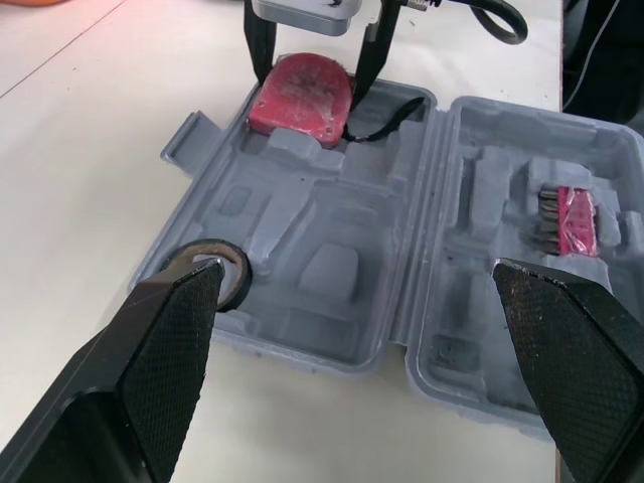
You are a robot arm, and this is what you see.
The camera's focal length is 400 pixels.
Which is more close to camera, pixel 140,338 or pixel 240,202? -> Pixel 140,338.
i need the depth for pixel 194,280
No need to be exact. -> 8 cm.
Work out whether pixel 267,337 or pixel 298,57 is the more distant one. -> Pixel 298,57.
